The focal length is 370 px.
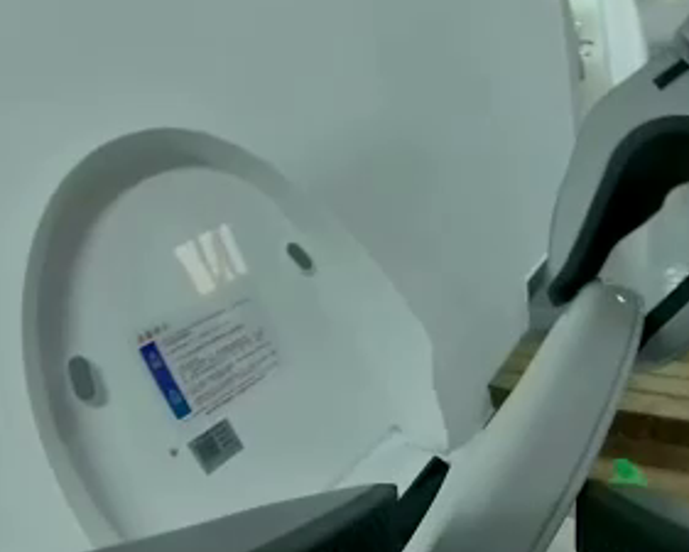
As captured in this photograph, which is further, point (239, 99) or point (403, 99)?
point (403, 99)

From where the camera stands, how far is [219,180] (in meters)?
0.456

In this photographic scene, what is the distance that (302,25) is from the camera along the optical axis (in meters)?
0.557

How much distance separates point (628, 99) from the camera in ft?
0.350

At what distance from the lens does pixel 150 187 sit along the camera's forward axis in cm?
41.1

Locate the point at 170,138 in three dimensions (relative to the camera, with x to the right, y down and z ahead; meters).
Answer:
(-0.191, -0.144, 0.406)

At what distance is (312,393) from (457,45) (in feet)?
2.793

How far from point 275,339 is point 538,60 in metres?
1.377

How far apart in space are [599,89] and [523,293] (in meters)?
1.633

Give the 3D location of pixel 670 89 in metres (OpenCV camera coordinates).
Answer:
(0.111, -0.074, 0.094)

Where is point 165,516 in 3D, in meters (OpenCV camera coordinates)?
(-0.201, 0.236, 0.354)

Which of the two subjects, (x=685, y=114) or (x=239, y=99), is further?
(x=239, y=99)

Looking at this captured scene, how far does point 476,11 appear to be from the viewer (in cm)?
87.3

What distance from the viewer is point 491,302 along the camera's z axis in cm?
101.0

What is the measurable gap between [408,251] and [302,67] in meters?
0.386

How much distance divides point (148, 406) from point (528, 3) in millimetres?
1571

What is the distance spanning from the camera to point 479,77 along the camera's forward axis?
0.901 metres

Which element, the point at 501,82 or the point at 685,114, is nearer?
the point at 685,114

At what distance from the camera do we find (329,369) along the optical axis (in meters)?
0.500

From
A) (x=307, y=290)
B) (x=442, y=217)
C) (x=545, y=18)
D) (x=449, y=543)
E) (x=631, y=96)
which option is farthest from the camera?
(x=545, y=18)

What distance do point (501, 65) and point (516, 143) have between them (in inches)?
9.85

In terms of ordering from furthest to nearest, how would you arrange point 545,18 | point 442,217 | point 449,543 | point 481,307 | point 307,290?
point 545,18 > point 481,307 > point 442,217 > point 307,290 > point 449,543

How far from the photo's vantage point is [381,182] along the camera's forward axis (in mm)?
695
